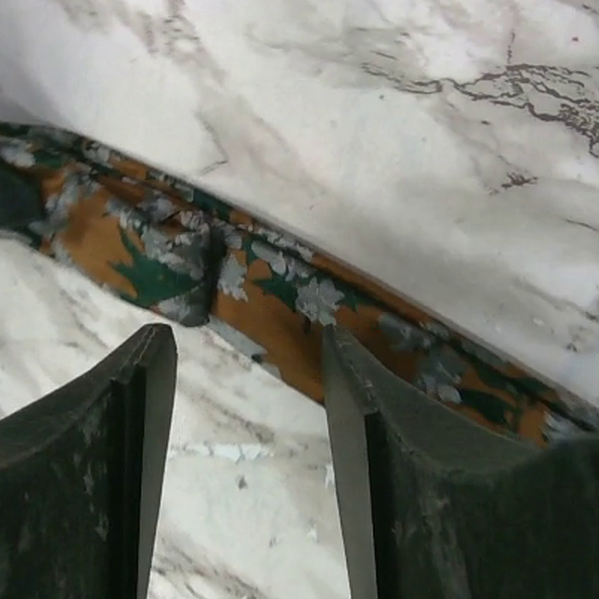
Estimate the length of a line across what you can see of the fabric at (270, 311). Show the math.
Physical span: about 3.8 cm
Edge pixels: (248, 354), (305, 246)
Apparent span = sqrt((305 - 248)^2 + (354 - 246)^2) = 122 px
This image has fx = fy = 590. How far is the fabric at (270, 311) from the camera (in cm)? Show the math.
Depth = focal length * physical span / apparent span = 590 * 3.8 / 122 = 18.4 cm
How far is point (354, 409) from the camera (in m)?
0.093
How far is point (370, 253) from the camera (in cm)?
16.4
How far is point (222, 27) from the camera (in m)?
0.168
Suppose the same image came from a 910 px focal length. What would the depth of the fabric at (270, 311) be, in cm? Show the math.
Depth = focal length * physical span / apparent span = 910 * 3.8 / 122 = 28.3 cm
